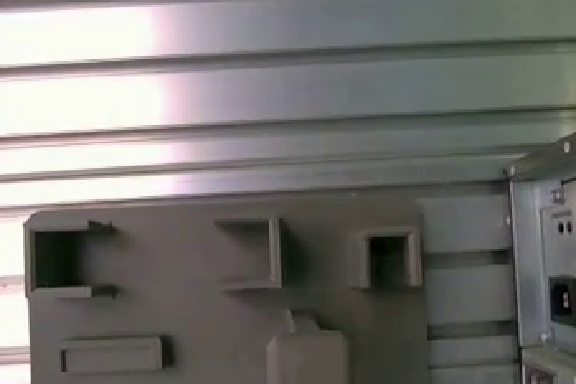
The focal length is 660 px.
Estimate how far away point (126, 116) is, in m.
0.369
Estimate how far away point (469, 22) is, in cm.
37.1
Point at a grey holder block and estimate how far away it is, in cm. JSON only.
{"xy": [385, 252], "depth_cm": 34.9}
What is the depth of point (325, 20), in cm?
37.0
